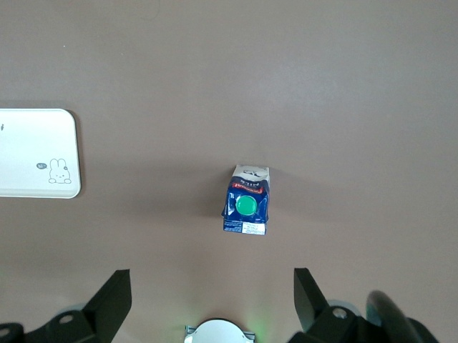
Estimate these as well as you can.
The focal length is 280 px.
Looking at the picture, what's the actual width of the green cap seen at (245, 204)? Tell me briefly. About 34 millimeters.
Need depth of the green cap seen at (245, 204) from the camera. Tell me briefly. 456 millimeters from the camera.
